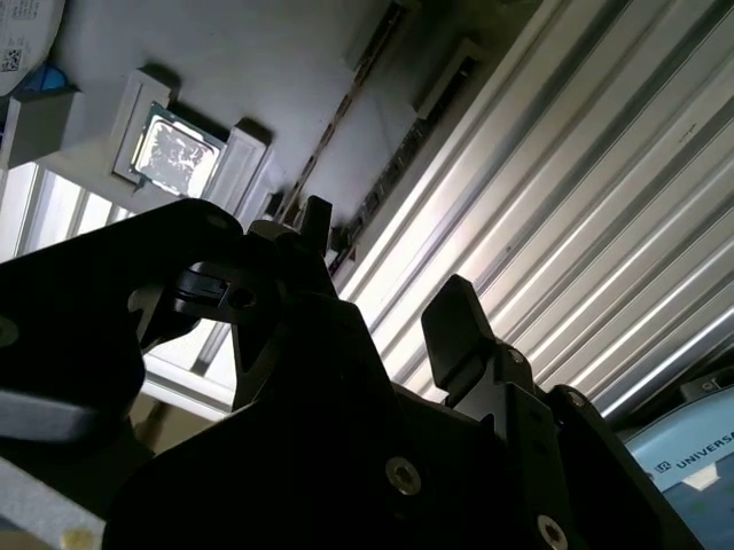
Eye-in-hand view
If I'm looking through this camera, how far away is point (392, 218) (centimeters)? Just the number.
24.3
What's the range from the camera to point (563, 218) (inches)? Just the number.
9.6
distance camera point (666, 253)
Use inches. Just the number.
10.0
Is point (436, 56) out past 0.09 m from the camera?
Yes
